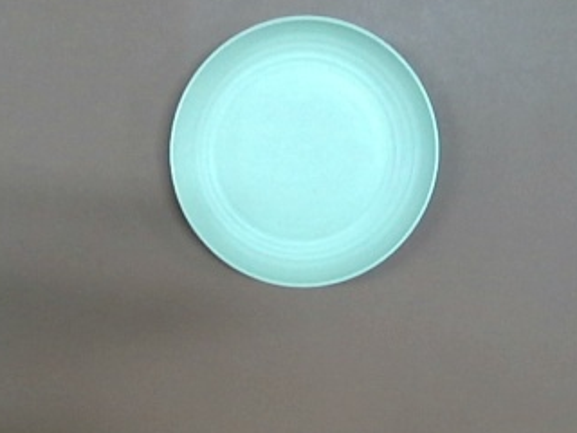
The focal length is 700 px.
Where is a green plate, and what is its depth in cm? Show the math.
Position in the image: (302, 148)
Endpoints: (303, 17), (303, 285)
Apparent size = 285 - 17 = 268 px
True size ≈ 22.5 cm
Depth = focal length × true size / apparent size = 700 × 22.5 / 268 = 58.8 cm
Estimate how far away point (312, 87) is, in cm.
58.9
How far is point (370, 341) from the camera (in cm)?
63.9
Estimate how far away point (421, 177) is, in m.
0.59
